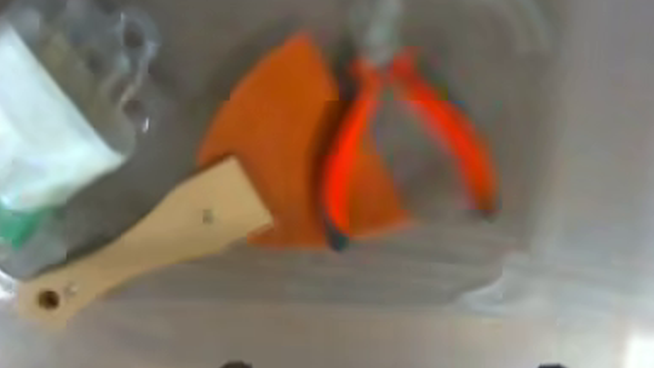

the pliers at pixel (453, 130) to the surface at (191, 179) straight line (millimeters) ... 118
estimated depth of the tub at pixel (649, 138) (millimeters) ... 238
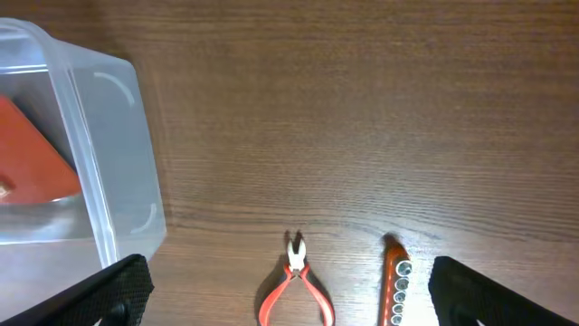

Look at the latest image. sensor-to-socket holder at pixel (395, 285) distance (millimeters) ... 263
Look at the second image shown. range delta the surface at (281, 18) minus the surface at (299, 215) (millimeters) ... -42
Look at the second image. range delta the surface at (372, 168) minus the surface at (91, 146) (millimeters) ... 93
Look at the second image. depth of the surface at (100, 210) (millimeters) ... 167
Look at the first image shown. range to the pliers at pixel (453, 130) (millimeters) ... 247
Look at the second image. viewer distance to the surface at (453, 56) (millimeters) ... 230
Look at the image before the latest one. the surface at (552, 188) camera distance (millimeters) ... 249
